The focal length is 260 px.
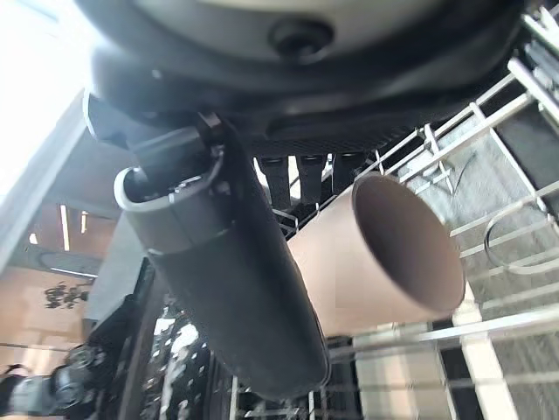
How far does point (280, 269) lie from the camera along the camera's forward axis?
2.83 inches

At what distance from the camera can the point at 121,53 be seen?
1.78 inches

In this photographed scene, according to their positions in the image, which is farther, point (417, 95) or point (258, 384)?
point (258, 384)

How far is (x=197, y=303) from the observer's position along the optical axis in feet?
0.220

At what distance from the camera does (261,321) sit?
0.240 ft

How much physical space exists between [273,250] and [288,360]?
0.040 m

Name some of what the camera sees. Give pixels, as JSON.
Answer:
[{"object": "cup", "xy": [385, 253]}]

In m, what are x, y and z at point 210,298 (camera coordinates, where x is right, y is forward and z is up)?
(-0.017, 0.067, -0.020)

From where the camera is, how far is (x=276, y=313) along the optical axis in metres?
0.074

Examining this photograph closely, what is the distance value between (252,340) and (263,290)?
0.018 meters

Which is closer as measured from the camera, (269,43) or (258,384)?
(269,43)

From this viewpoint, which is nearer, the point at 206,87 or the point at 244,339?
the point at 206,87

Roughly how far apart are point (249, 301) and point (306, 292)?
2.4 centimetres

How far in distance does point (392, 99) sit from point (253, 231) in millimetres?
41

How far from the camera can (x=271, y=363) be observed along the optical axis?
83 mm

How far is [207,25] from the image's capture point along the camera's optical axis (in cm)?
4.3

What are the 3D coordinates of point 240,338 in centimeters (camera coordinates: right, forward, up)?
(-1.1, 7.5, -3.4)

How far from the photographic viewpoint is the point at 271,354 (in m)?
0.081
